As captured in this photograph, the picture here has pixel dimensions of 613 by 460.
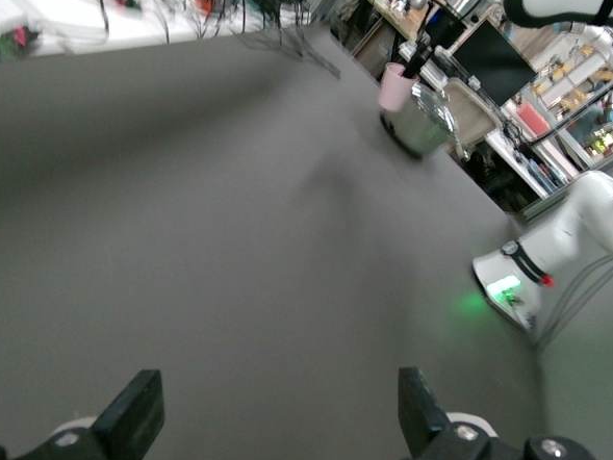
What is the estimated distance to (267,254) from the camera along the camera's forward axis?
660 mm

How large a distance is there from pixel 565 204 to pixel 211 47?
0.968 metres

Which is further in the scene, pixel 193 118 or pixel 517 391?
pixel 517 391

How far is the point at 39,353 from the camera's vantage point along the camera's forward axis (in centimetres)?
38.3

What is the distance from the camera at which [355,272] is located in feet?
2.560

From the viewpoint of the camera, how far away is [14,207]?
1.482 feet

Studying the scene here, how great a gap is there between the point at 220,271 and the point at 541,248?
2.886ft

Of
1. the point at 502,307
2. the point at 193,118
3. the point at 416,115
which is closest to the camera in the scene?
the point at 193,118

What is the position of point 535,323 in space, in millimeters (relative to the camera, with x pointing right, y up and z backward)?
(683, -278, -1185)

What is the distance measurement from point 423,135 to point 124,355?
1.157 meters

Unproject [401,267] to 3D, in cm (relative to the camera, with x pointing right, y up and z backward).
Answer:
(21.1, -8.5, -89.6)

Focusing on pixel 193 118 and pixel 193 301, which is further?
pixel 193 118

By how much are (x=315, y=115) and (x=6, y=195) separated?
0.786 m

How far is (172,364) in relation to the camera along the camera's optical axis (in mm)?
454

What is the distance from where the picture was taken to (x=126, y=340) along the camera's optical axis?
17.30 inches

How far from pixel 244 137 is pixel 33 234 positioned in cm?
45.2

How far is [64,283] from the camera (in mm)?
436

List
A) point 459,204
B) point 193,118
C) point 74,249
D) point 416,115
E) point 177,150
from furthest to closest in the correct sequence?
1. point 459,204
2. point 416,115
3. point 193,118
4. point 177,150
5. point 74,249

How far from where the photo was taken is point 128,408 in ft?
0.397

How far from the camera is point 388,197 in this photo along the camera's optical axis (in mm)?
1074

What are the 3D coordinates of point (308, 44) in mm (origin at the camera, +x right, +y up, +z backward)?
(8, 641, -1405)

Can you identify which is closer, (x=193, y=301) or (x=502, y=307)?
(x=193, y=301)

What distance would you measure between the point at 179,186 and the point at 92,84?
0.710 ft
